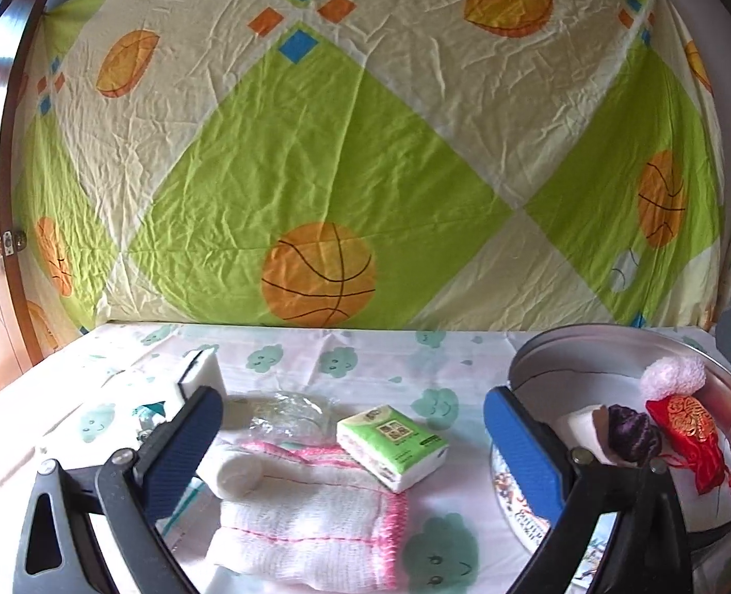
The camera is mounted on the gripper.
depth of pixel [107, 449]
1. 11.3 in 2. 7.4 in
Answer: 2
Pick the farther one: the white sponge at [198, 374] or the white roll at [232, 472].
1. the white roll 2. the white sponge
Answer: 2
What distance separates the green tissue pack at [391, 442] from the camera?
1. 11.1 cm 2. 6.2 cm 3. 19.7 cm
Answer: 3
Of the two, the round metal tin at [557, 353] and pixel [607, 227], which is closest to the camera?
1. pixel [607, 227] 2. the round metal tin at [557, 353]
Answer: 2
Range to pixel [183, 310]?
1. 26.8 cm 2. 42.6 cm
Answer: 2
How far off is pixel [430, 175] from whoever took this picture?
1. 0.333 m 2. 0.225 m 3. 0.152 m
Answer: 1
